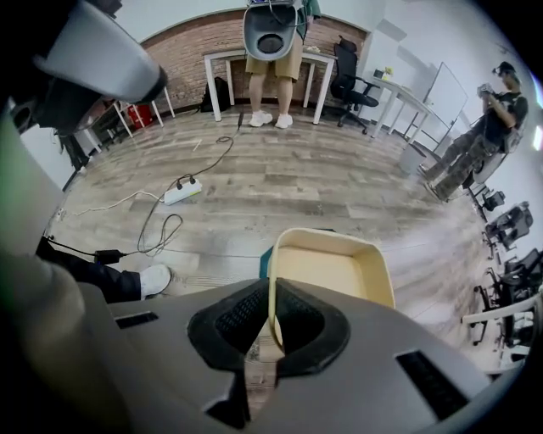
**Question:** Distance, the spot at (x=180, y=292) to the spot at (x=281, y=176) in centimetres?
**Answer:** 79.3

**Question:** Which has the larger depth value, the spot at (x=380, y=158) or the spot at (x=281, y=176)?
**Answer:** spot at (x=380, y=158)

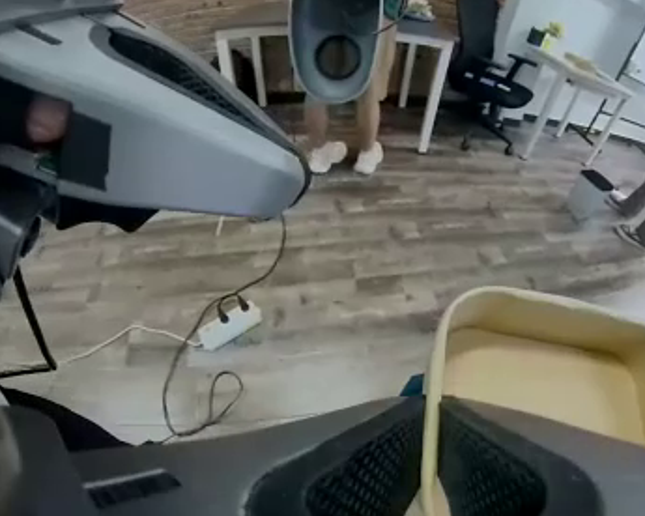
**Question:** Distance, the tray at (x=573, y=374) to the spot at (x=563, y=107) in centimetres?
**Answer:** 338.0

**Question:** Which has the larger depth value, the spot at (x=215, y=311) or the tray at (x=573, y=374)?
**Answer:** spot at (x=215, y=311)

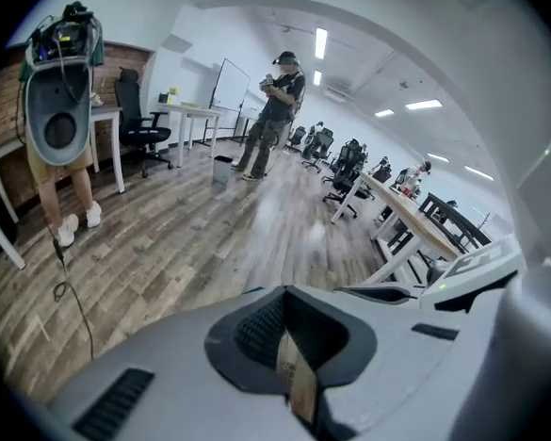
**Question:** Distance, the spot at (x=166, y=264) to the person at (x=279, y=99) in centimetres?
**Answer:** 189.0

